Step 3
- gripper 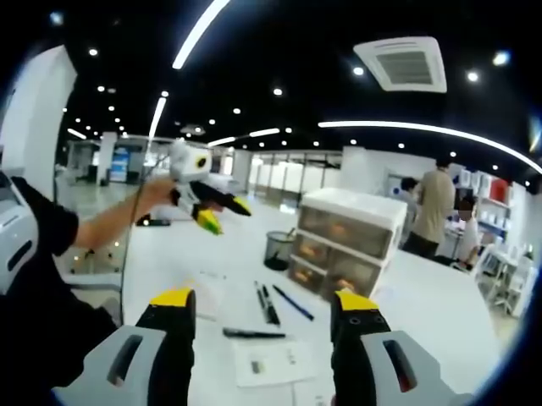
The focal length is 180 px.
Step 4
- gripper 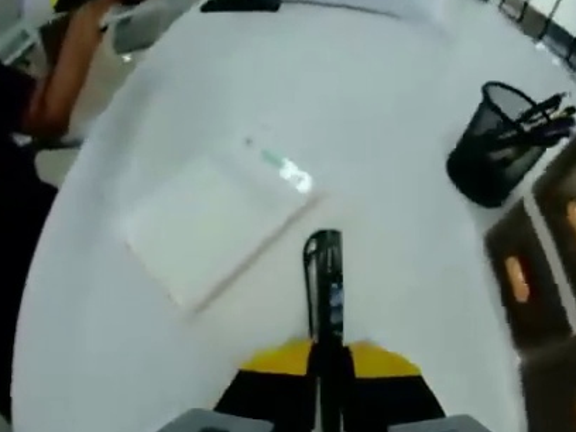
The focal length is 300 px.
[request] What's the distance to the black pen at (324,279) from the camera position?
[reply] 5 inches
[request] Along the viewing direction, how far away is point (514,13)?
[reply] 113 inches
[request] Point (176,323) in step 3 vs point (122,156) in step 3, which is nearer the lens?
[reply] Point (176,323) in step 3
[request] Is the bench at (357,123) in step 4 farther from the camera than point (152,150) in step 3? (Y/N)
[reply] N
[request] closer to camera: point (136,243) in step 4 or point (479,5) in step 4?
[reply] Point (136,243) in step 4
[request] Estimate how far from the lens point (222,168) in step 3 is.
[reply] 192 inches
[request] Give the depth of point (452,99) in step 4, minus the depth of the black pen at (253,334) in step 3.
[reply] 4 inches
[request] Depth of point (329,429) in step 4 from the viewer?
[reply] 4 inches
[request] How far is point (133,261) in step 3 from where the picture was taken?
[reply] 14 inches
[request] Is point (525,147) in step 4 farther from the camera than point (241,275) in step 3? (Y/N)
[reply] N
